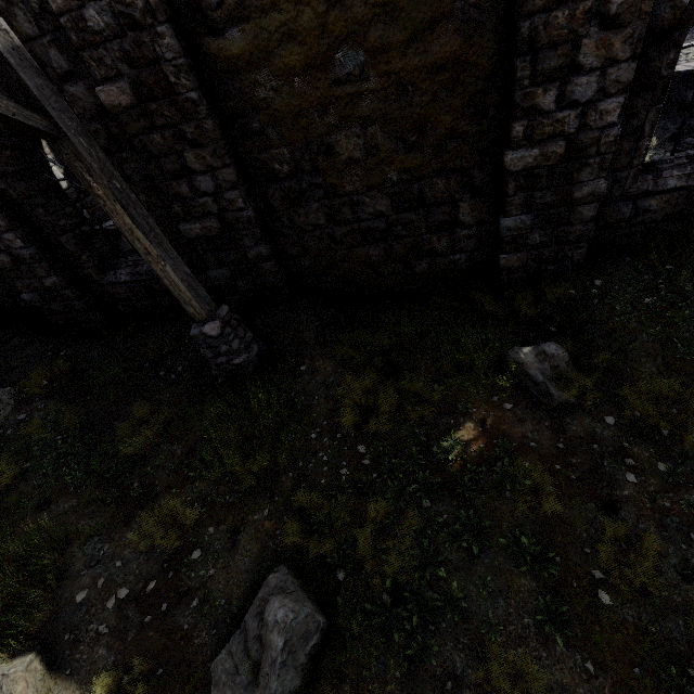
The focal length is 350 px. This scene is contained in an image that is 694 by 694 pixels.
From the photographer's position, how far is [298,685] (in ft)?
10.5

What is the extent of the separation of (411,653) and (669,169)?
23.4 feet

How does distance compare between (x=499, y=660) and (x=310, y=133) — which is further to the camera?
(x=310, y=133)

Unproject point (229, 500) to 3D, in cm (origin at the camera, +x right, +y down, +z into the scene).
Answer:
(-165, 215, 486)

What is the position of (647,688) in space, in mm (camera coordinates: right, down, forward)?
(2615, 2964, 3016)

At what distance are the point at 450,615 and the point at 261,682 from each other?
75.2 inches

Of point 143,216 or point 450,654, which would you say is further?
point 143,216

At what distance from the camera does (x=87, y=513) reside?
4762 millimetres

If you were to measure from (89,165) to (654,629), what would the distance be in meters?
7.34

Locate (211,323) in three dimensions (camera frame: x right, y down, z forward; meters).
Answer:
(-2.08, -0.36, 5.36)

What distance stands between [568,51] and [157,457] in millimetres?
7606

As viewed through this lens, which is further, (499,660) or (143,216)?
(143,216)

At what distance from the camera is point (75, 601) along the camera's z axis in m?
3.96

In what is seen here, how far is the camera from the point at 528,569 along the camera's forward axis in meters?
3.71

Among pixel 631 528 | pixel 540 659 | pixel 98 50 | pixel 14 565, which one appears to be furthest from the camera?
pixel 98 50

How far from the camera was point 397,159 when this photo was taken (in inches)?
207

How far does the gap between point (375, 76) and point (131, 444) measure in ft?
21.0

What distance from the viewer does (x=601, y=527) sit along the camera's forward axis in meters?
3.88

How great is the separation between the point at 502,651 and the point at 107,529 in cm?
484

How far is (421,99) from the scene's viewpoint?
4.68m

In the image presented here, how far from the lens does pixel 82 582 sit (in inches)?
161

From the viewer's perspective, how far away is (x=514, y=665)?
3.22 meters

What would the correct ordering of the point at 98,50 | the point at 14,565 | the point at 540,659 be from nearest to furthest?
the point at 540,659 → the point at 14,565 → the point at 98,50
